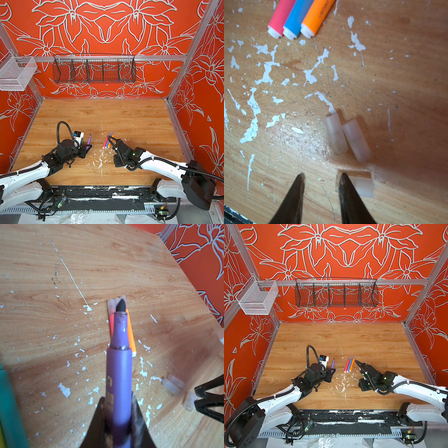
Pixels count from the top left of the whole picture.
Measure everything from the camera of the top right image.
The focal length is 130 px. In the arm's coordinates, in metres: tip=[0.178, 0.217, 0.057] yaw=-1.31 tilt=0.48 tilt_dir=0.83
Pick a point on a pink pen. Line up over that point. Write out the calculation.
Pink pen: pixel (280, 17)
Spot straight below the gripper: (331, 155)
Error right in the image ≈ -0.046 m
Error up in the image ≈ 0.132 m
Image right, in the arm's axes = (cos(yaw), sin(yaw)) = (cos(-1.31), sin(-1.31)) = (0.258, -0.966)
Image up, in the arm's axes = (-sin(yaw), cos(yaw)) = (0.966, 0.258)
Move = error right * image right + error up * image up = -0.046 * (0.258, -0.966) + 0.132 * (0.966, 0.258) = (0.116, 0.078) m
Goal = tip + move = (0.178, 0.217) + (0.116, 0.078) = (0.294, 0.295) m
Length of the move = sqrt(0.116^2 + 0.078^2) = 0.140 m
Lined up before the move (within 0.02 m)? 0.140 >= 0.02, so no
